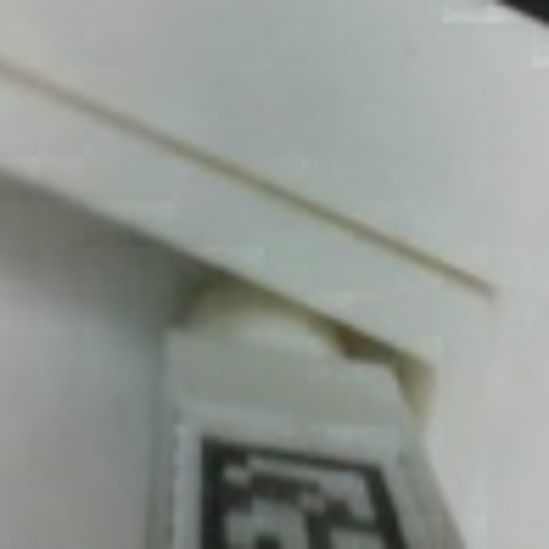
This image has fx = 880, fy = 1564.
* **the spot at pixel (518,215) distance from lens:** 12.3 cm
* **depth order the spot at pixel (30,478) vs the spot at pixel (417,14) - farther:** The spot at pixel (30,478)
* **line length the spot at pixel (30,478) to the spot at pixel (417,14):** 7.7 cm
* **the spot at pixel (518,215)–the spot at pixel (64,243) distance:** 7.1 cm
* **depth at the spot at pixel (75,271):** 14.5 cm
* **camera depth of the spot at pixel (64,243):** 14.4 cm
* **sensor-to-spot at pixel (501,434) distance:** 12.6 cm
